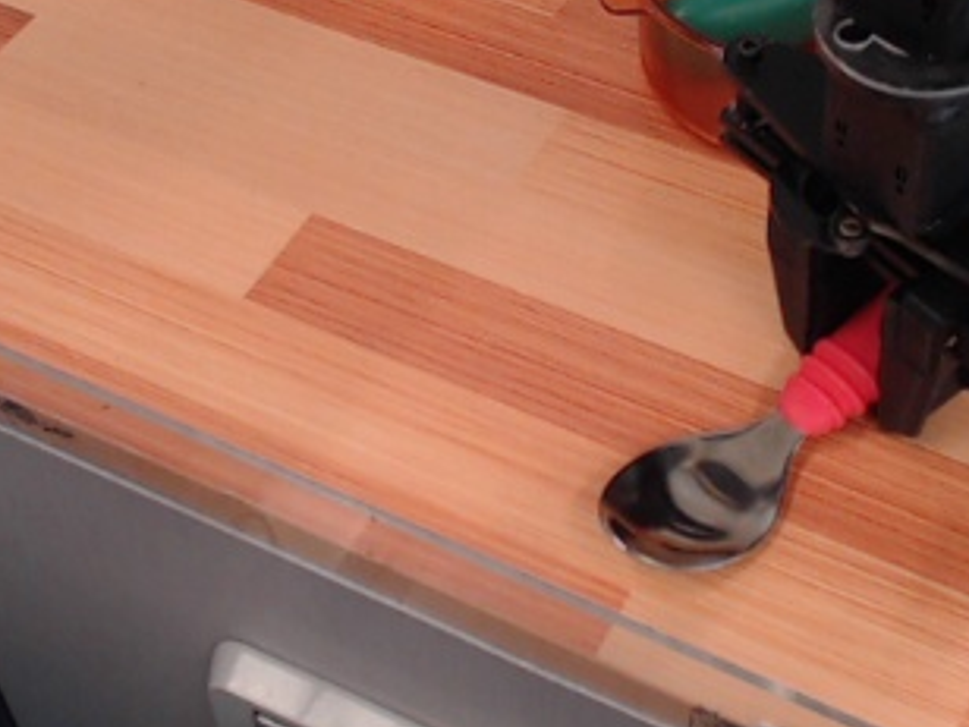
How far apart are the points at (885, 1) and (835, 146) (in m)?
0.047
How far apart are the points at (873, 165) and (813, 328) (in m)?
0.068
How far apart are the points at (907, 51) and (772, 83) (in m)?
0.062
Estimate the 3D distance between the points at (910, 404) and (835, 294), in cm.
3.4
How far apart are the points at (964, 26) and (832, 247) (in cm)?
9.0
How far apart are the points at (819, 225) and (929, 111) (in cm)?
6.0
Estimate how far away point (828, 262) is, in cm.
41.5
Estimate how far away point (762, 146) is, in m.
0.417
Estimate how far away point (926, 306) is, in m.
0.381
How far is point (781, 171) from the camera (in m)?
0.407
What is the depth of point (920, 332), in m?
0.384
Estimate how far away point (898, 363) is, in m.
0.397
